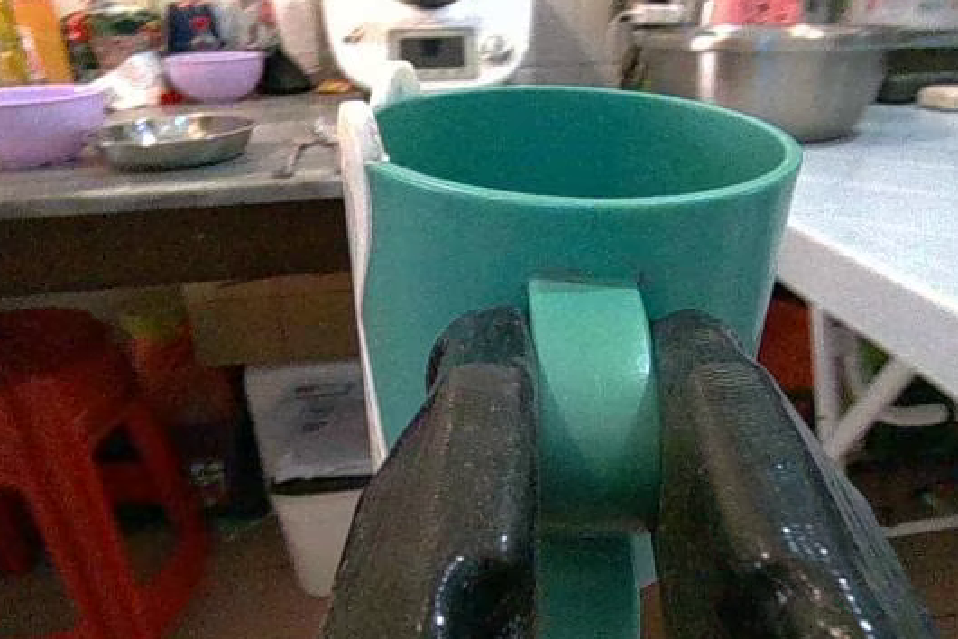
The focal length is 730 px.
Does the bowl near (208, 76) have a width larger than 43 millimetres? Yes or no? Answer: yes
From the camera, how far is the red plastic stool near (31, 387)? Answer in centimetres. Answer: The depth is 85.1 centimetres.
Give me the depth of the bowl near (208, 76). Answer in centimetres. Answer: 103.0 centimetres.
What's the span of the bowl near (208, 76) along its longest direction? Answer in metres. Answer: Around 0.125 metres, longest side.
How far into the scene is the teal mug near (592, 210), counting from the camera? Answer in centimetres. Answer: Its depth is about 9.3 centimetres.
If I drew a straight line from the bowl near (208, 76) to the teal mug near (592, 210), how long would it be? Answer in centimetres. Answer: 107.7 centimetres
